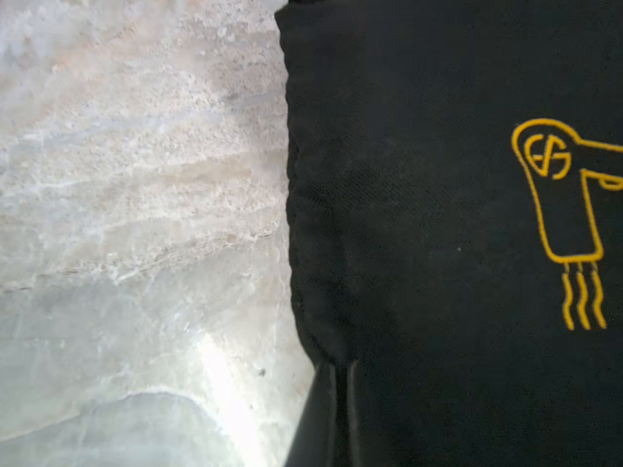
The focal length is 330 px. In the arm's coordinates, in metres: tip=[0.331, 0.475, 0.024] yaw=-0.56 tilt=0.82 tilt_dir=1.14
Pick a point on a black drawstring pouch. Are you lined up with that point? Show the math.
Black drawstring pouch: at (559, 207)
Going straight down, the gripper lands at: (356, 368)
Gap right in the image ≈ 0.074 m
Gap up in the image ≈ 0.051 m
Image right, in the arm's axes = (cos(yaw), sin(yaw)) = (cos(-0.56), sin(-0.56)) = (0.847, -0.531)
Image up, in the arm's axes = (-sin(yaw), cos(yaw)) = (0.531, 0.847)
Move = gap right × image right + gap up × image up = 0.074 × (0.847, -0.531) + 0.051 × (0.531, 0.847) = (0.090, 0.004) m
Target = tip + move = (0.331, 0.475) + (0.090, 0.004) = (0.421, 0.479) m
Length of the move = √(0.090² + 0.004²) = 0.090 m
Lined up (within 0.02 m)? 0.090 ≥ 0.02, so no
